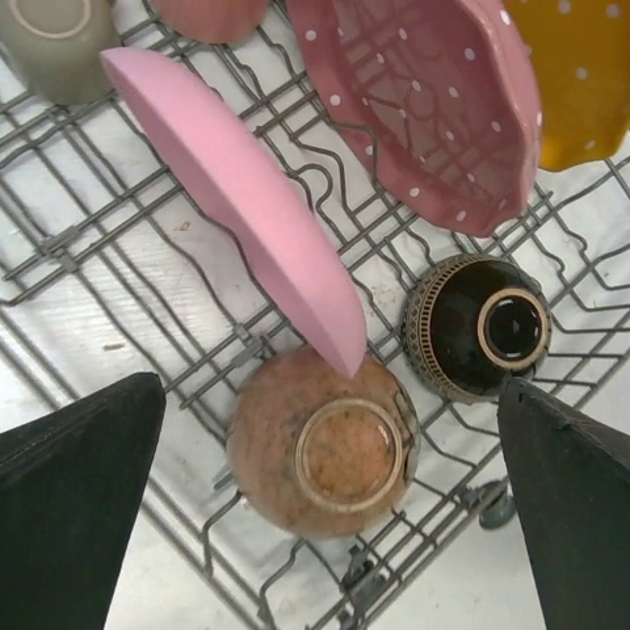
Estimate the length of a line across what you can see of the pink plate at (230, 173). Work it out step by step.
Actual size ≈ 15.9 cm
Opposite edges: (132, 49), (366, 347)
Size in pixels = sqrt((366 - 132)^2 + (347 - 49)^2) = 379 px
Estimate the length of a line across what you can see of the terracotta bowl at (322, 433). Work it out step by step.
Actual size ≈ 11.6 cm
Opposite edges: (231, 428), (416, 462)
Size in pixels = sqrt((416 - 231)^2 + (462 - 428)^2) = 188 px
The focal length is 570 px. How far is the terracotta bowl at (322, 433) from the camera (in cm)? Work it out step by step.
Depth = focal length * actual size / size in pixels = 570 * 11.6 / 188 = 35.2 cm
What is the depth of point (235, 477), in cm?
35.4
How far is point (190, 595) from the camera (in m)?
0.378
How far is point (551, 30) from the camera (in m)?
0.339
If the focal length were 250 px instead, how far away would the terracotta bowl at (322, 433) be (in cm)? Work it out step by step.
Depth = focal length * actual size / size in pixels = 250 * 11.6 / 188 = 15.4 cm
